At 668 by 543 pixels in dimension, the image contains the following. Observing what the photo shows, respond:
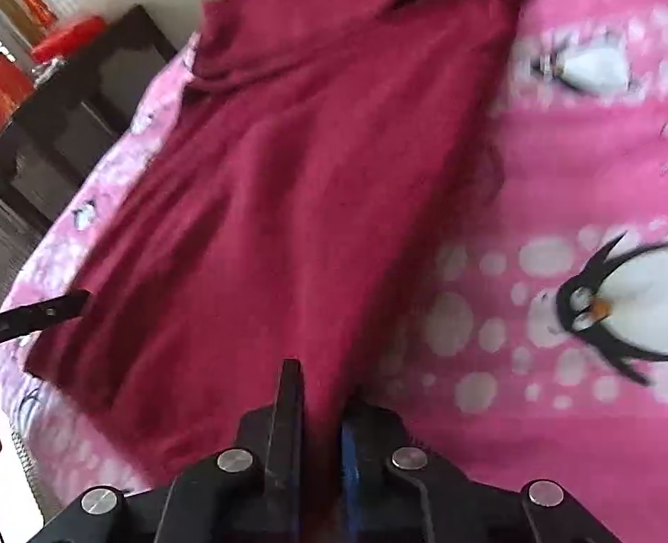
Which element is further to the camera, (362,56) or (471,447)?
(362,56)

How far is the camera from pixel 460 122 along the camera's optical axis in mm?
184

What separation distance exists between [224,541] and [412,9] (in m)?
0.32

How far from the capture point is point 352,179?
0.19 metres

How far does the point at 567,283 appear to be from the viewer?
125 mm

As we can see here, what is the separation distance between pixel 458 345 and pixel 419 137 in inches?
3.93

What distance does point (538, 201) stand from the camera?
0.15 meters

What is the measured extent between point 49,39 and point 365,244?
2348 millimetres

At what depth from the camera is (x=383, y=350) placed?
0.15 meters

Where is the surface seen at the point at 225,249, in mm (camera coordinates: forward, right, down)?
(233, -59, -12)

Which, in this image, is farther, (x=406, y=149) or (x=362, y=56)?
(x=362, y=56)

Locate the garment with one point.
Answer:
[305, 183]

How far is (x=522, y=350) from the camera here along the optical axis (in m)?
0.12

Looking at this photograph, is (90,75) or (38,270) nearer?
(38,270)

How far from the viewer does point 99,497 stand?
6.5 cm

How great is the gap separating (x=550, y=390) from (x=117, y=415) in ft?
0.67

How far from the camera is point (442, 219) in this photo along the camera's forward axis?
0.547 feet

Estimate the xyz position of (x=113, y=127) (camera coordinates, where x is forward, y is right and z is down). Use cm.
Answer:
(238.1, -135.9, -89.0)
